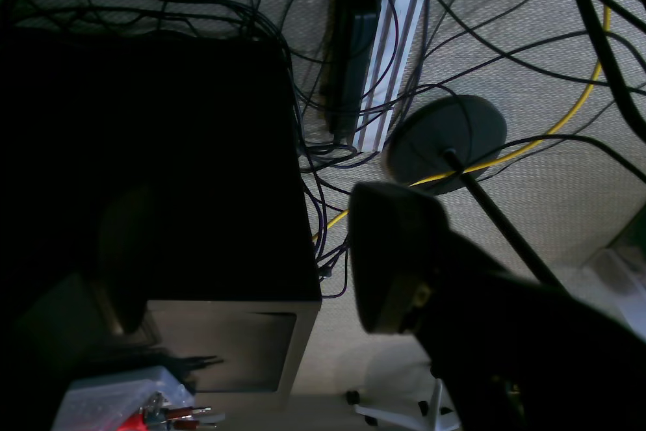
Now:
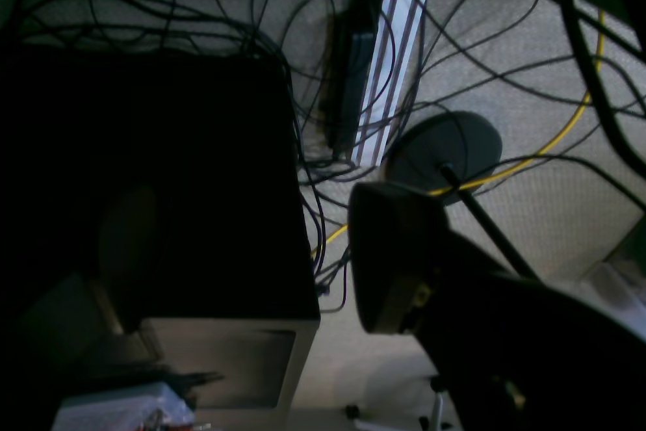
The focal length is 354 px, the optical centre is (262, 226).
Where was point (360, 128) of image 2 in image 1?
[362, 112]
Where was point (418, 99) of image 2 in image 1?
[422, 82]
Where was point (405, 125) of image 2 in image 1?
[408, 109]
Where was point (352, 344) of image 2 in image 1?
[353, 331]
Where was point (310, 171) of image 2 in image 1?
[311, 158]
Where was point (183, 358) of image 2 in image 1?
[182, 341]
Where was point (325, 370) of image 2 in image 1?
[326, 356]
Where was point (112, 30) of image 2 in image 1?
[107, 12]
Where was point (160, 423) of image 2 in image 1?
[160, 407]
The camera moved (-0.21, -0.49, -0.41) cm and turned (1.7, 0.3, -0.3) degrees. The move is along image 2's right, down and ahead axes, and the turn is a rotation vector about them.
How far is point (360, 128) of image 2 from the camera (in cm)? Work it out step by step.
Match in image 1: (362, 112)
Lens distortion: small
With the camera's turn undone = (362, 112) rotated by (-1.7, -0.3, 0.3) degrees = (360, 124)
Shift in y = 124 − 128 = -4 px, too small to triangulate
Estimated depth ≈ 61.7 cm
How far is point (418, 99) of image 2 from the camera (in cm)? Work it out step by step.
Match in image 1: (422, 82)
Lens distortion: small
With the camera's turn undone = (422, 82) rotated by (-1.7, -0.3, 0.3) degrees = (419, 95)
Shift in y = 95 − 99 = -4 px, too small to triangulate
Estimated depth ≈ 63.4 cm
